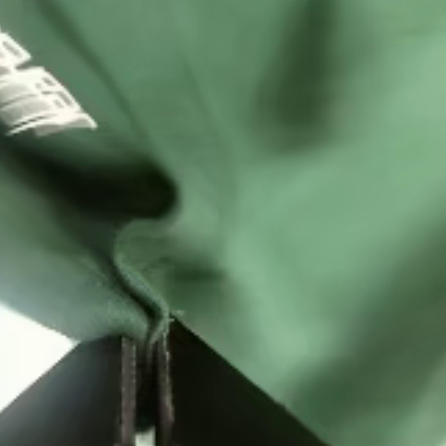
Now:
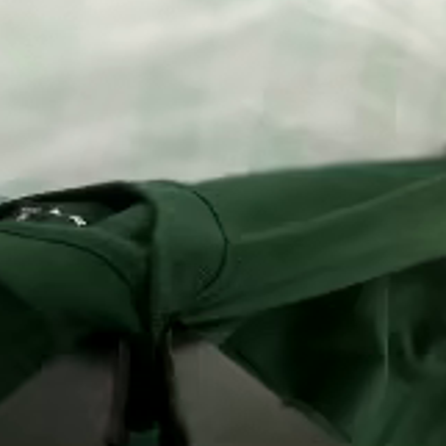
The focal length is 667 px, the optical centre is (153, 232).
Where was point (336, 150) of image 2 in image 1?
out of view
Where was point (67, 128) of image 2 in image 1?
out of view
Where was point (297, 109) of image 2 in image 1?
out of view
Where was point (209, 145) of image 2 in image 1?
out of view
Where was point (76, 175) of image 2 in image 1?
out of view
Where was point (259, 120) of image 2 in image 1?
out of view
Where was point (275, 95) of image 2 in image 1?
out of view
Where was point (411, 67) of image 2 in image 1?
out of view
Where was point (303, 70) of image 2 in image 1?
out of view
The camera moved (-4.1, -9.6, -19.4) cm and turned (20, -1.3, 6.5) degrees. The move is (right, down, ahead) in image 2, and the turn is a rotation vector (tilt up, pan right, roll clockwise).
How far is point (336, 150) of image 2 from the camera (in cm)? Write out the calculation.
Same point in image 1: out of view, so can't triangulate
Depth: about 40.9 cm
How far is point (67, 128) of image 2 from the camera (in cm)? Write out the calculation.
Same point in image 1: out of view, so can't triangulate
Depth: about 30.5 cm
